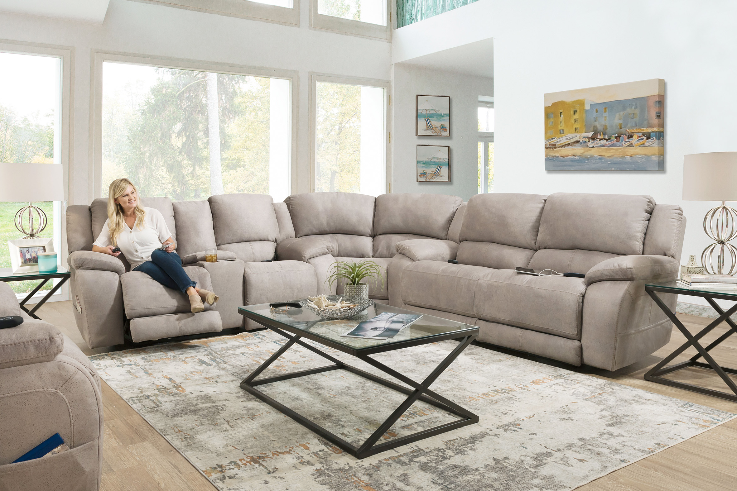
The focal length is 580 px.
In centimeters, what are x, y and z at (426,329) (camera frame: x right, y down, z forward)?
(25, 37, 253)

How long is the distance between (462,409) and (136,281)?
225cm

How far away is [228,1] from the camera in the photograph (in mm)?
6468

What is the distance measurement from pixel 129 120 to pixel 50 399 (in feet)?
16.2

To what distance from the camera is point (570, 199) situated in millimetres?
3980

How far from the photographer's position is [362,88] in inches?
298

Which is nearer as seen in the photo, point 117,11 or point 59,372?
point 59,372

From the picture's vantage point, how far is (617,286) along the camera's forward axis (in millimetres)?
3147

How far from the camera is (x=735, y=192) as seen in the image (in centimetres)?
339

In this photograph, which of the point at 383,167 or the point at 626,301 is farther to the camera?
the point at 383,167

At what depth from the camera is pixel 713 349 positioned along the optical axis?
3792mm

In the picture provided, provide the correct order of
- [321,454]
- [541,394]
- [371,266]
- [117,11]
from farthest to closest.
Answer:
[117,11]
[371,266]
[541,394]
[321,454]

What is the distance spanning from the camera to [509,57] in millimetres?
6197

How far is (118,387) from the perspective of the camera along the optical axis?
9.98 feet

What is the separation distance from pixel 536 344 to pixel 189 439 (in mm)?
2049

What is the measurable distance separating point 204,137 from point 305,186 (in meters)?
1.33

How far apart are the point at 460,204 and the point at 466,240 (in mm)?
501

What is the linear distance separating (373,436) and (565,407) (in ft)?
3.36

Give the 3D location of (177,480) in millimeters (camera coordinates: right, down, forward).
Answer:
(-670, 824, 2048)

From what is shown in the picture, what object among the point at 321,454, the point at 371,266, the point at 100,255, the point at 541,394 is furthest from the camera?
the point at 371,266

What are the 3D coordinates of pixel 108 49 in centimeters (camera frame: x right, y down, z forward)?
(-258, -195, 578)

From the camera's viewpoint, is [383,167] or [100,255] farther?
[383,167]

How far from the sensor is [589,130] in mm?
5454
